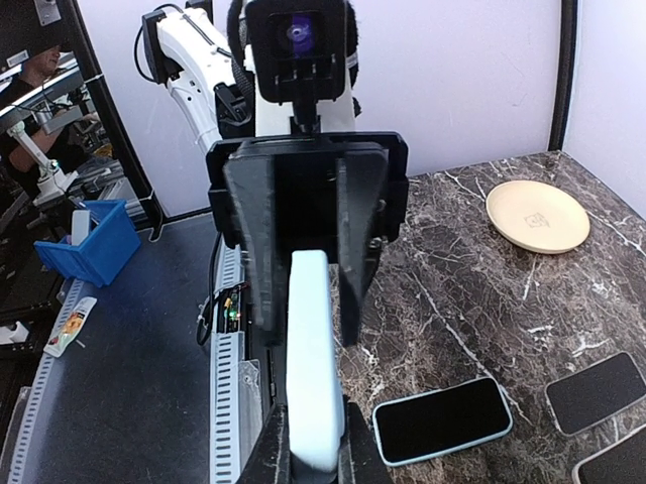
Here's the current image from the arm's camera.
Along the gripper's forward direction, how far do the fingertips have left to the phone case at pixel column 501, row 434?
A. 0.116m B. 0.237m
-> A.
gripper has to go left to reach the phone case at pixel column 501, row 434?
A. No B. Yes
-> A.
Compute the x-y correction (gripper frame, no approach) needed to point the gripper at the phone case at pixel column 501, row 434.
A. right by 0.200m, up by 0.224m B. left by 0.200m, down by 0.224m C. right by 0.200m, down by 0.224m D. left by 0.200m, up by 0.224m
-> C.
